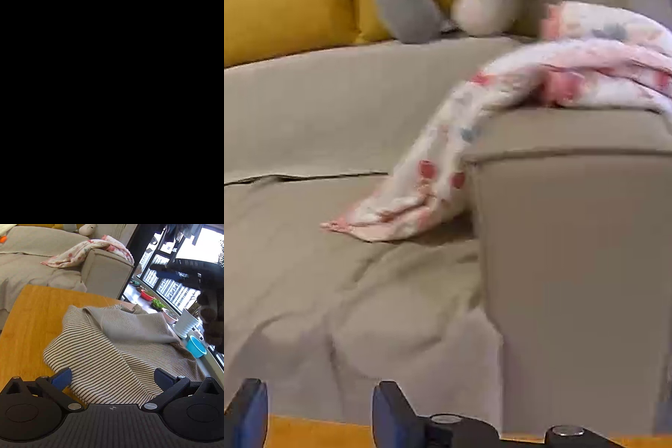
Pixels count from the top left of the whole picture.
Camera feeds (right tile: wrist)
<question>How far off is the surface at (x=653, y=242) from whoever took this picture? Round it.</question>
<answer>about 57 cm</answer>
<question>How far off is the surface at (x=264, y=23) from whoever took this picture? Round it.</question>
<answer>about 129 cm</answer>
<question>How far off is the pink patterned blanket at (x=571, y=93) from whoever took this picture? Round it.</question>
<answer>about 64 cm</answer>
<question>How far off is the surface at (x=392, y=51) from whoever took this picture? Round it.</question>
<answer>about 117 cm</answer>
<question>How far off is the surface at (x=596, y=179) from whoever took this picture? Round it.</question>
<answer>about 56 cm</answer>
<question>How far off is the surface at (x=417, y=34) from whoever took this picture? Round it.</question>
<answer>about 115 cm</answer>
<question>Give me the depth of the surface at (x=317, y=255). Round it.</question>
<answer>about 82 cm</answer>
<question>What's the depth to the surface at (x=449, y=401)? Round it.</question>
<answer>about 64 cm</answer>
